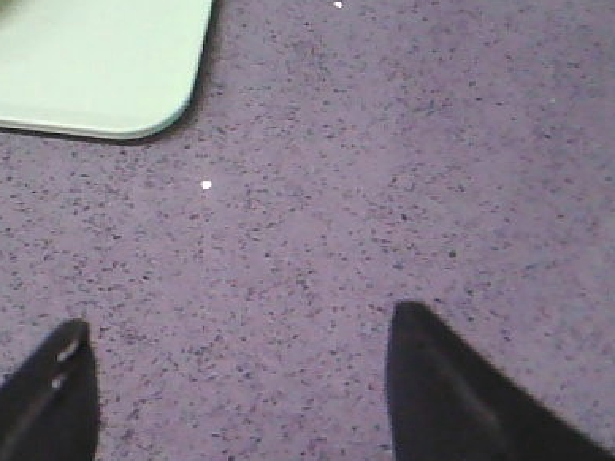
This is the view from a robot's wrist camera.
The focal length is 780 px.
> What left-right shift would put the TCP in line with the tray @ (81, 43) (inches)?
left by 3.5
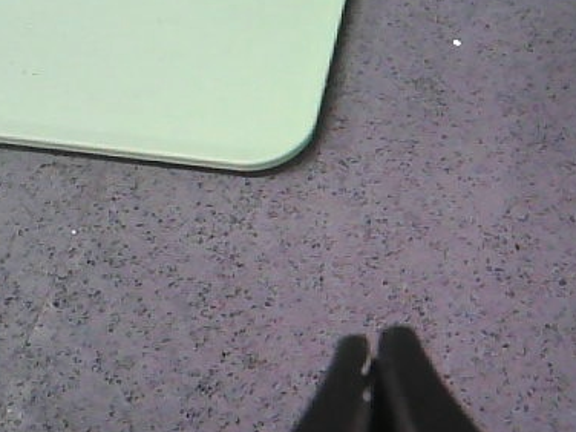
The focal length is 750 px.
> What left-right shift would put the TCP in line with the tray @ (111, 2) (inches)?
left by 6.5
